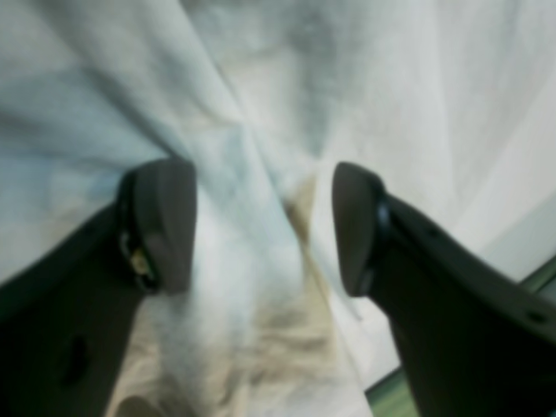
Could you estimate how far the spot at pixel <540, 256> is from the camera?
roughly 319 mm
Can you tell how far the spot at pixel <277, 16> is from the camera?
roughly 101 mm
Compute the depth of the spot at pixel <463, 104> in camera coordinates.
roughly 152 mm
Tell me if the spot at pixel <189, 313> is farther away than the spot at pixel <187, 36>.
yes
